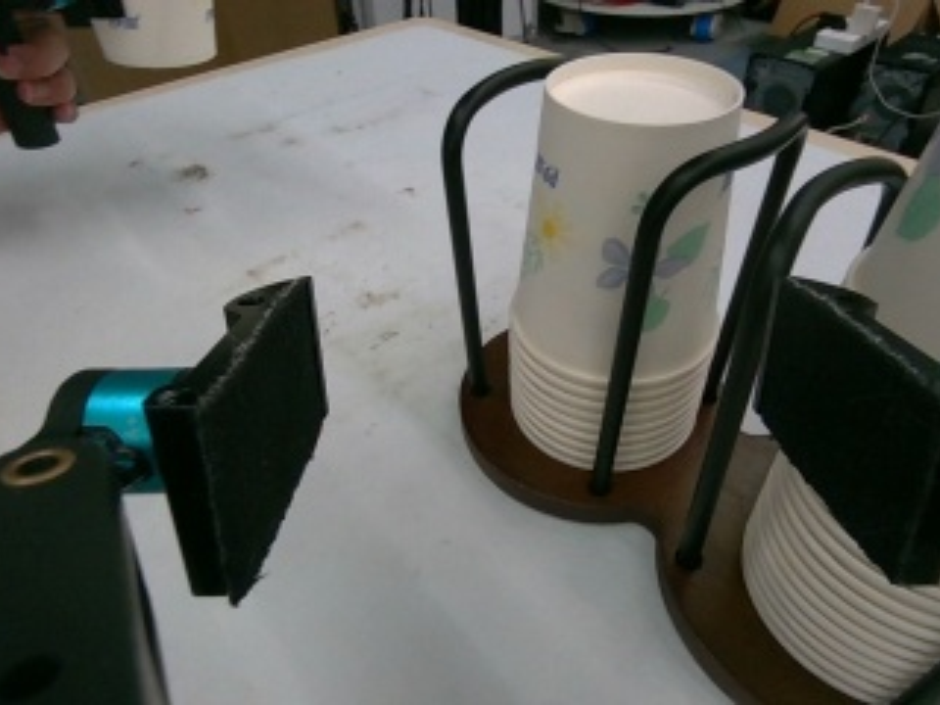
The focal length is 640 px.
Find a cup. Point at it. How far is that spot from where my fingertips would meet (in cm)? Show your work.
Where the fingertips would meet: at (540, 389), depth ~ 11.2 cm
Cup: at (160, 36), depth ~ 29.9 cm
Forward = object depth - fingertip depth = 29.9 - 11.2 = 18.7 cm
Right of the fingertips ~ -16.4 cm
Down from the fingertips ~ -15.5 cm
Distance = sqrt(forward**2 + right**2 + down**2) = sqrt(18.7**2 + (-16.4)**2 + (-15.5)**2) = 29.3 cm
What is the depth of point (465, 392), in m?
0.259
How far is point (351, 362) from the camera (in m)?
0.292
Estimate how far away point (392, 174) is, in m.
0.433
